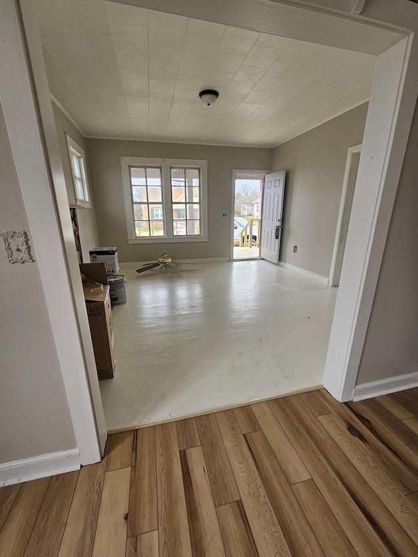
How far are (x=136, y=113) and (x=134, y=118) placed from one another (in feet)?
0.70

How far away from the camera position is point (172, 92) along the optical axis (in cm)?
272

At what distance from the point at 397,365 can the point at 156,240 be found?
466 centimetres

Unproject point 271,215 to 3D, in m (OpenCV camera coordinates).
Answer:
(1.41, -1.41, 5.15)

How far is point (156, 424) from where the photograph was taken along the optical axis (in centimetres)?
138

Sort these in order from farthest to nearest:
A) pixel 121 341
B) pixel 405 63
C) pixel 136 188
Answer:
pixel 136 188 → pixel 121 341 → pixel 405 63

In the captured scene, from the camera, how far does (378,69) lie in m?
1.14

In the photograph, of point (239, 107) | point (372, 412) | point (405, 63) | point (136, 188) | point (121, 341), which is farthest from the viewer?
point (136, 188)

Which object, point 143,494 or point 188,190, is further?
point 188,190

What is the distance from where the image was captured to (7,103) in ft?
2.30

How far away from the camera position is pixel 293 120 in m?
3.67

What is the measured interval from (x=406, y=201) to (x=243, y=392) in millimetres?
1492

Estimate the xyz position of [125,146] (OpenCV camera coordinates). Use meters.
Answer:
(-1.69, -2.66, 4.65)

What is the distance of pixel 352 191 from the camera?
11.2 ft

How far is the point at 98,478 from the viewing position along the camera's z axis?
110cm

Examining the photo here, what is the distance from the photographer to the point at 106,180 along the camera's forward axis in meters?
4.70

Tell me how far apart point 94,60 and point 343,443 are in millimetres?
3548

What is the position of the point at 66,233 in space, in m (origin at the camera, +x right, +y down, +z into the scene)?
(-0.56, -0.17, 0.90)

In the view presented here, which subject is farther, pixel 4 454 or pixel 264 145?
pixel 264 145

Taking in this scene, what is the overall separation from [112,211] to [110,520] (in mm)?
4902

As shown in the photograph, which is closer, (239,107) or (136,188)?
(239,107)

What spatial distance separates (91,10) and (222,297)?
9.75ft

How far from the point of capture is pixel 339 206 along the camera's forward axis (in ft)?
11.6
